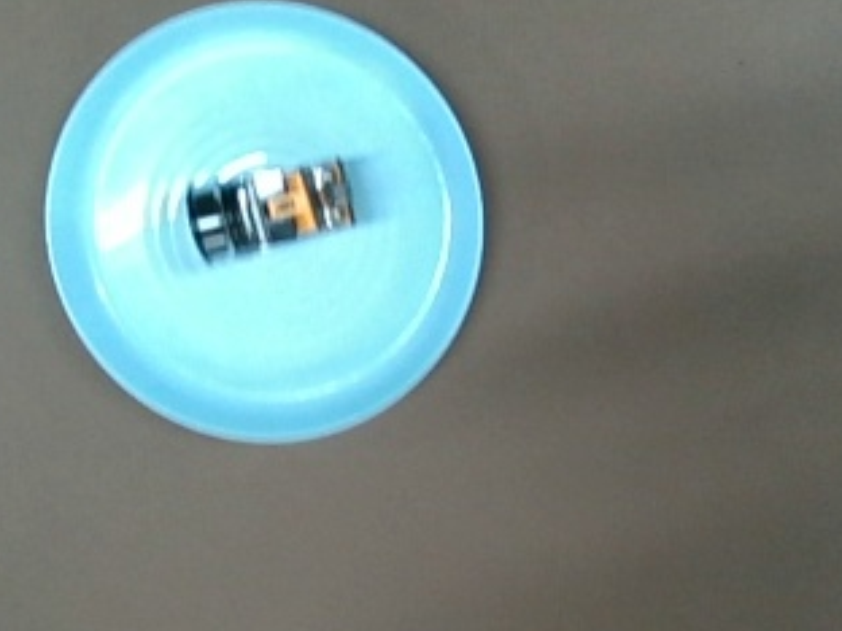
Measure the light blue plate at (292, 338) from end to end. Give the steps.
Real size ≈ 18.9 cm
Edge pixels: (264, 1), (264, 440)
Apparent size = 440 - 1 = 439 px
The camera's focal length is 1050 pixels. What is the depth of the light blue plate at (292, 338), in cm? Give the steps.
Depth = focal length · real size / apparent size = 1050 · 18.9 / 439 = 45.2 cm
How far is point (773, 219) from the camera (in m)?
0.474
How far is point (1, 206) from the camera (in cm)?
45.7
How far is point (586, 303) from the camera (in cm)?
47.6
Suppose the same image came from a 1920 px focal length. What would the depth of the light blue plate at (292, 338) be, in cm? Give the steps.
Depth = focal length · real size / apparent size = 1920 · 18.9 / 439 = 82.7 cm
